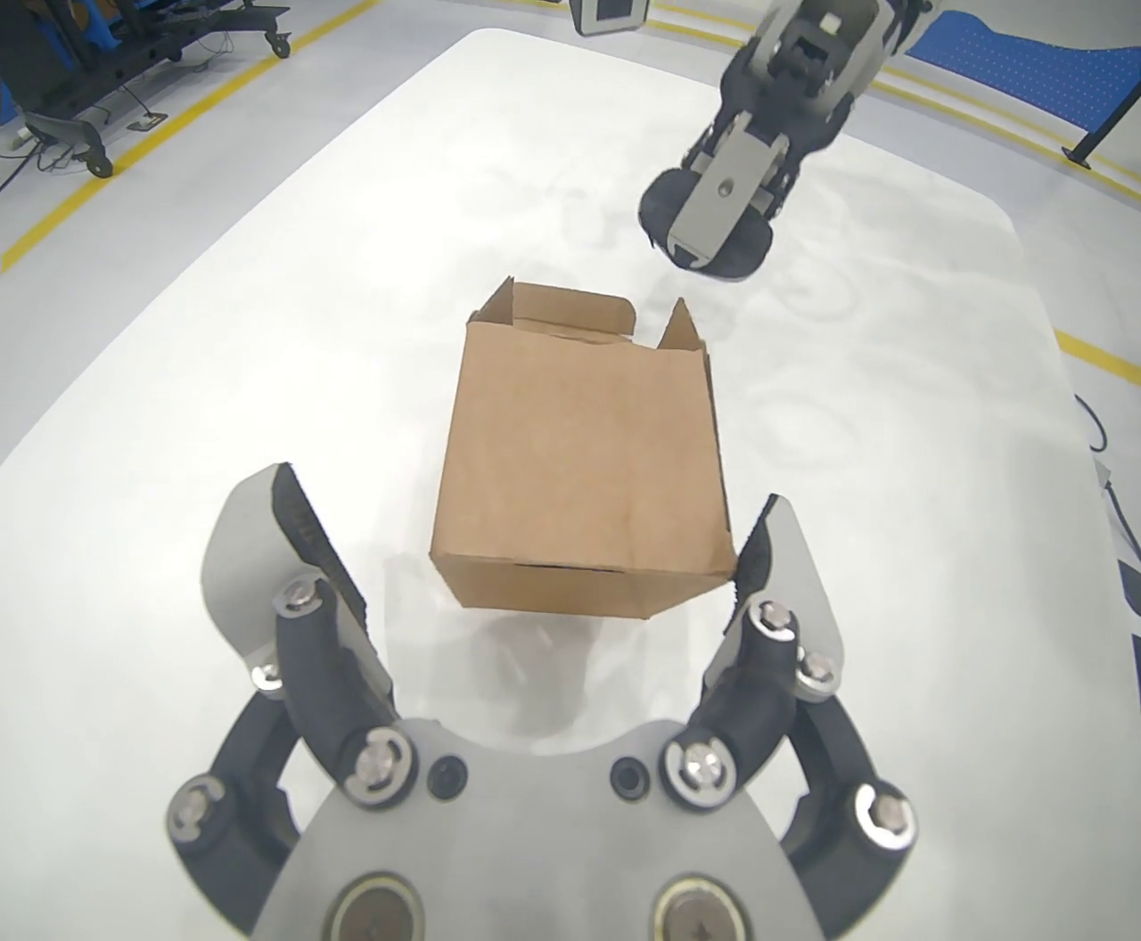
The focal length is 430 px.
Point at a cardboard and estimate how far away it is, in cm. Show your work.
Location: (584, 488)
Opposite edges: (448, 438), (721, 472)
Apparent size = √((721 - 448)² + (472 - 438)²) = 275 px
Real size ≈ 7.4 cm
Depth = focal length · real size / apparent size = 430 · 7.4 / 275 = 11.6 cm
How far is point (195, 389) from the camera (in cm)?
21.0
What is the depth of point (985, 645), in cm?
19.2
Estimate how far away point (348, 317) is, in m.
0.240
